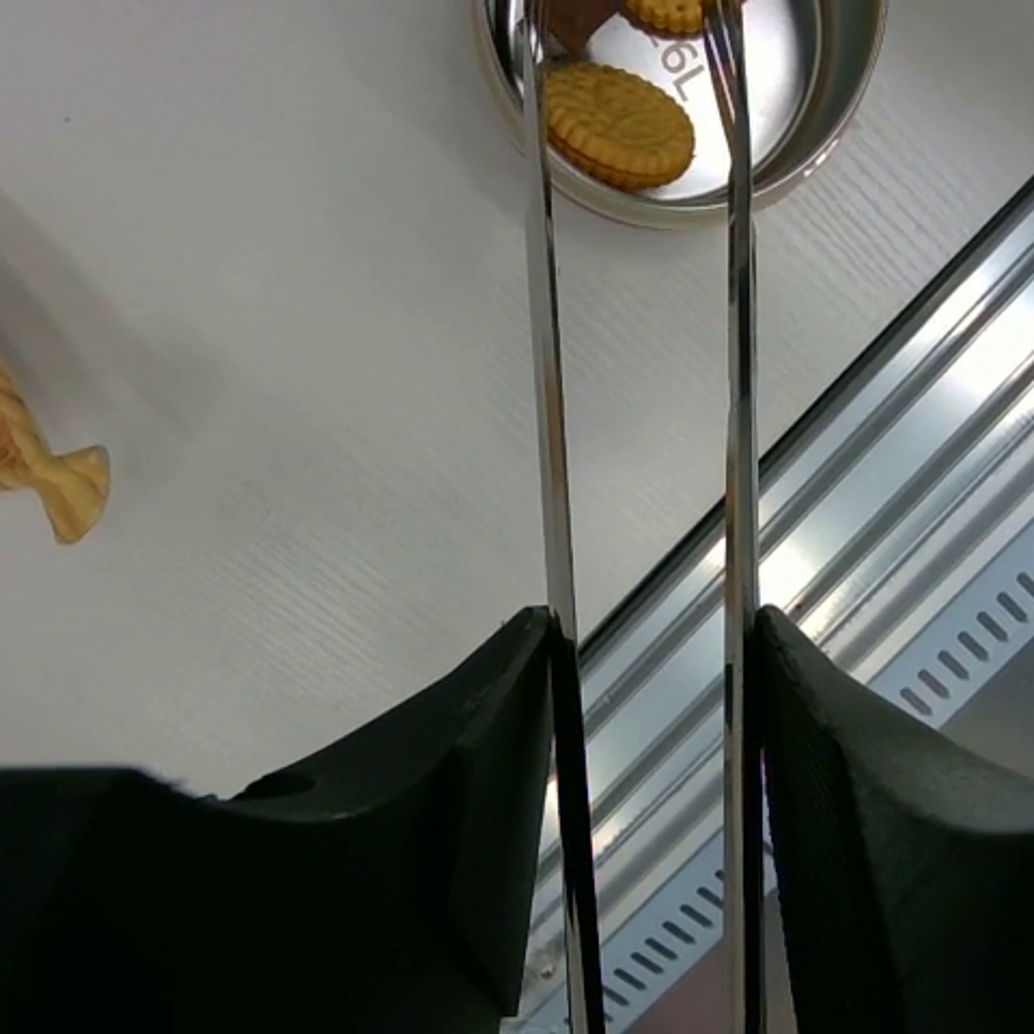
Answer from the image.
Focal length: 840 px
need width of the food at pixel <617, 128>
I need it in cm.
approximately 4.5 centimeters

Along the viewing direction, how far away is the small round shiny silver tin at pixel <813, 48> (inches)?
approximately 10.4 inches

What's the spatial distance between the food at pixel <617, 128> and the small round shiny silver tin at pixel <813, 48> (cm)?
approximately 7.7 centimeters

